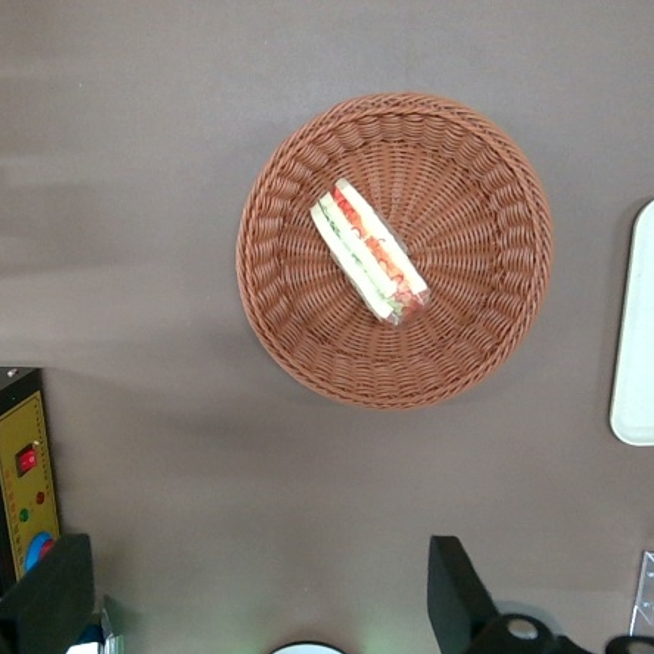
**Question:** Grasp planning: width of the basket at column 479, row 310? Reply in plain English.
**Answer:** The basket at column 479, row 310 has a width of 0.291 metres.

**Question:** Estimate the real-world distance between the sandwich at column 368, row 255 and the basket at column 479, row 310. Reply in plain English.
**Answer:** The sandwich at column 368, row 255 and the basket at column 479, row 310 sit about 0.157 metres from each other.

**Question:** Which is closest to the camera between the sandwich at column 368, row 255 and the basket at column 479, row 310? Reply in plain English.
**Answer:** Of the sandwich at column 368, row 255 and the basket at column 479, row 310, the camera is closer to the sandwich.

